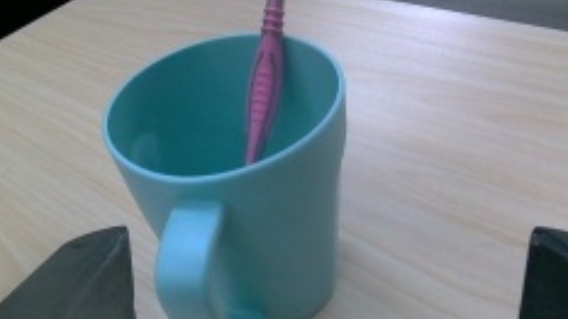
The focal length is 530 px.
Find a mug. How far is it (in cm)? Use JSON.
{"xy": [242, 217], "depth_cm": 17.0}
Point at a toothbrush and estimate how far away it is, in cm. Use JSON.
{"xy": [266, 71], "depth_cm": 20.7}
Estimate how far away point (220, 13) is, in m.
0.466
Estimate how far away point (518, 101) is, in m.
0.320
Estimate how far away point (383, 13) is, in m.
0.421
